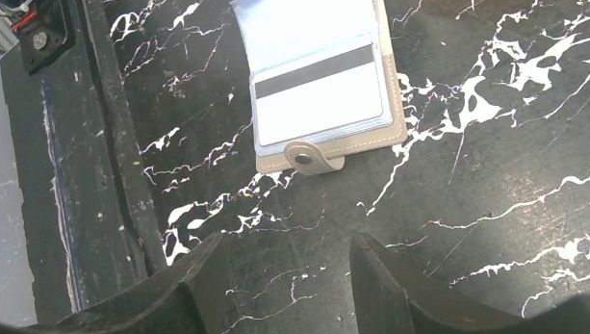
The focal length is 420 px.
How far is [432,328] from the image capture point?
0.061m

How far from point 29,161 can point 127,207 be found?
148 millimetres

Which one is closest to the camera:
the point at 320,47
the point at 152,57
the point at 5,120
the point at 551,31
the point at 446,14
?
the point at 551,31

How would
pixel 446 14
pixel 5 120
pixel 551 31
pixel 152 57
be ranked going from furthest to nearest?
pixel 5 120 > pixel 152 57 > pixel 446 14 > pixel 551 31

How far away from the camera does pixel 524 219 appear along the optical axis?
218 mm

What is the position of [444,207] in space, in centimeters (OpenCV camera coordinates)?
(8.5, 2.3, 23.7)

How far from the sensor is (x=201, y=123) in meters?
0.328

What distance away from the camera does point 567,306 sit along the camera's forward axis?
0.120 feet

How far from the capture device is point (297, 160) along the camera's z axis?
0.828 ft

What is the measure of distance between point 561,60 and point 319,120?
0.139 meters

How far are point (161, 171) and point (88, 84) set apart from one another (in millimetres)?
141

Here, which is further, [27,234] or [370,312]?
[27,234]

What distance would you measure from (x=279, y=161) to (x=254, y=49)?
0.283 ft

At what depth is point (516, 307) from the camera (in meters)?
0.211

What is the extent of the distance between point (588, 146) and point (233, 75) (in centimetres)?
23.5

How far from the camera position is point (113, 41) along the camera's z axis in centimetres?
39.8

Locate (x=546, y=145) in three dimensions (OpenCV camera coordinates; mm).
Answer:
(133, -11, 221)

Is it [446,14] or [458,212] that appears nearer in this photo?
[458,212]

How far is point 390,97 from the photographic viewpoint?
258 mm

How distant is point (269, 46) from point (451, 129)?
13.9cm

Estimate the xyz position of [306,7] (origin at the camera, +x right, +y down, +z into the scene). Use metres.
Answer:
(0.008, -0.110, 0.294)

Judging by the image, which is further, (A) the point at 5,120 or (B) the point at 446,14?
(A) the point at 5,120

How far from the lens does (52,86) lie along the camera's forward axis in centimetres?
42.8
